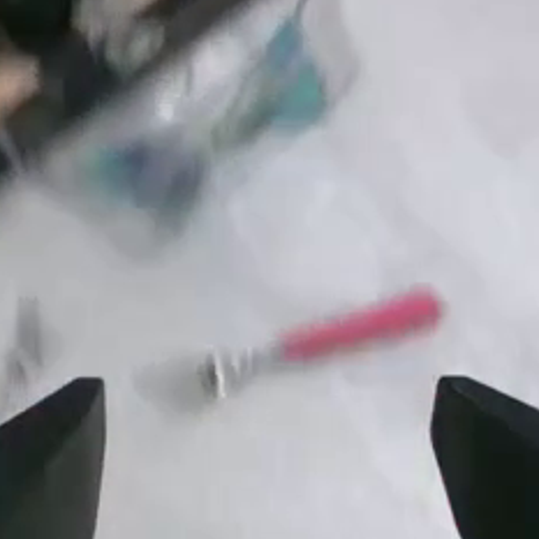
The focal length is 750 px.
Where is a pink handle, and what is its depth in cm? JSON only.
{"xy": [405, 315], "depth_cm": 43.8}
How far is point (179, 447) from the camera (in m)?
0.470
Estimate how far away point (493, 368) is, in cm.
40.7
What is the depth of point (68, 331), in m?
0.558
